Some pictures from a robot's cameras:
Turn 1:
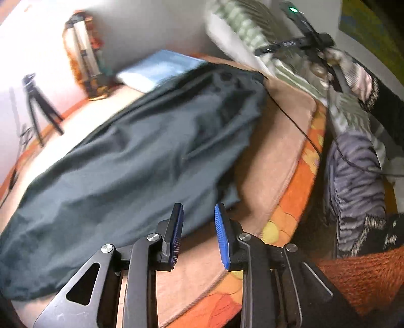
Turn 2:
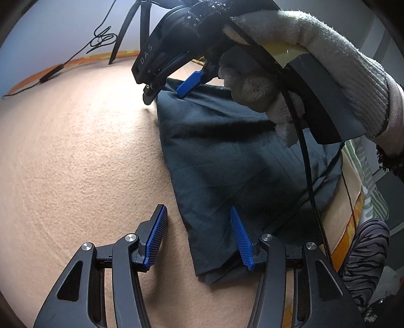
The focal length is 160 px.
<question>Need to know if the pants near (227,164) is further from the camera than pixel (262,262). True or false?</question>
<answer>True</answer>
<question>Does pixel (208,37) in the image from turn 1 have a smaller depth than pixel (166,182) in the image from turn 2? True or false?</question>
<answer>False</answer>
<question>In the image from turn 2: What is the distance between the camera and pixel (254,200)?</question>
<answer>~14.0 centimetres</answer>
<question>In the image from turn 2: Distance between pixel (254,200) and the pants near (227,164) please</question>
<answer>~4.4 centimetres</answer>
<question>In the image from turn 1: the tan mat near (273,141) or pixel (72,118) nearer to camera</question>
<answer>The tan mat near (273,141)</answer>
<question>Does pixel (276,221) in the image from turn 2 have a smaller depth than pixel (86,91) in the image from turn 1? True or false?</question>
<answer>True</answer>
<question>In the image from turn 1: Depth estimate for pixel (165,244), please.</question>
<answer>~7.6 centimetres</answer>
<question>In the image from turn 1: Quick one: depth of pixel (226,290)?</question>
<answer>~13.1 centimetres</answer>
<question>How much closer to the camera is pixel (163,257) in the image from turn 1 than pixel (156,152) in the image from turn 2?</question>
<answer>8.2 centimetres</answer>
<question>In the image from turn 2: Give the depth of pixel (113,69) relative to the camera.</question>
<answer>~20.8 centimetres</answer>
